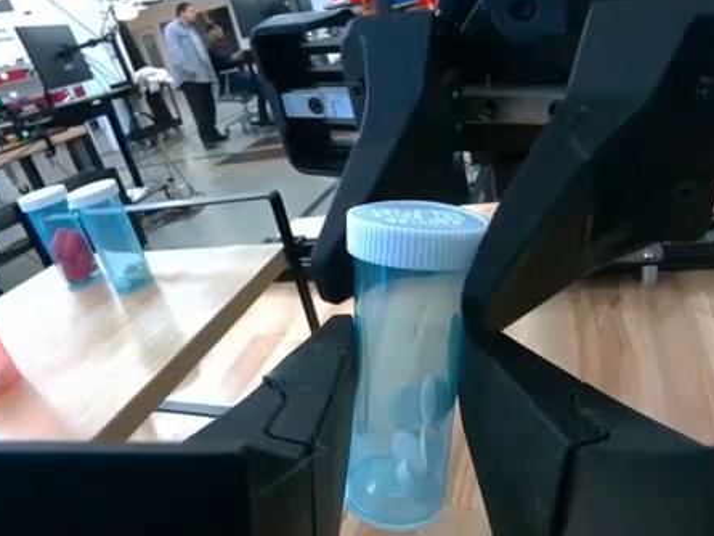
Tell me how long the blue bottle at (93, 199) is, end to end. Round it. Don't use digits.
Six centimetres.
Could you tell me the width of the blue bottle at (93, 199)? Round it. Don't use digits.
Two centimetres.
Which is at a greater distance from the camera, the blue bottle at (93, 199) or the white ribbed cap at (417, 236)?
The blue bottle.
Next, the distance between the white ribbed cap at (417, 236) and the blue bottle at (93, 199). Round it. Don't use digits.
Twenty-five centimetres.
